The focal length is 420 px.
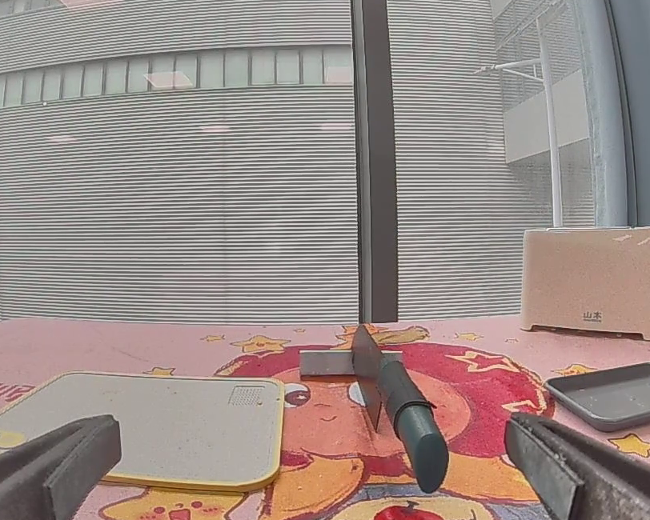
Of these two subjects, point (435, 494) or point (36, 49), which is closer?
point (435, 494)

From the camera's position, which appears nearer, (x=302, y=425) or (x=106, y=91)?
(x=302, y=425)

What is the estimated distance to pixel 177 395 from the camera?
381 mm

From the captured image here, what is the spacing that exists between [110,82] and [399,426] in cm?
120.1

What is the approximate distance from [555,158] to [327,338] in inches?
34.51

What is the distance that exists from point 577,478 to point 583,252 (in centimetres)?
58.1

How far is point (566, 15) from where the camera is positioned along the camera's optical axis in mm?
1035

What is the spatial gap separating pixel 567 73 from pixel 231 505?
4.338ft

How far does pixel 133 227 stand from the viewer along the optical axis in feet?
3.525

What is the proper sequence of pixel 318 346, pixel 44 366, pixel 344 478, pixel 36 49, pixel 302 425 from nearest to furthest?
1. pixel 344 478
2. pixel 302 425
3. pixel 44 366
4. pixel 318 346
5. pixel 36 49

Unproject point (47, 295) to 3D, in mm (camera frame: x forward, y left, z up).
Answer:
(1078, 818, -120)

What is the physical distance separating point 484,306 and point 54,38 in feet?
4.966

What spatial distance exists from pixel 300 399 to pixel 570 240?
0.451m

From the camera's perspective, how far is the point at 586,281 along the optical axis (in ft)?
1.818

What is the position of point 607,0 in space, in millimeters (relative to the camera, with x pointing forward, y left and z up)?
(806, -722, 629)

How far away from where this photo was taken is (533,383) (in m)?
0.411

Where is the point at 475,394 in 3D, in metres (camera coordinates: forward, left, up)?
(0.398, -0.151, -0.135)

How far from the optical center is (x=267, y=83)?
3.482 feet

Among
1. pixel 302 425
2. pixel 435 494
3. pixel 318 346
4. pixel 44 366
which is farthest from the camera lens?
pixel 318 346

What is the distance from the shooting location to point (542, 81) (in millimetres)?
1074

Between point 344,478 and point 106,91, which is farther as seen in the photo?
point 106,91

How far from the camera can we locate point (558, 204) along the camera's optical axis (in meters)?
1.073

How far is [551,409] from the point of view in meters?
0.348
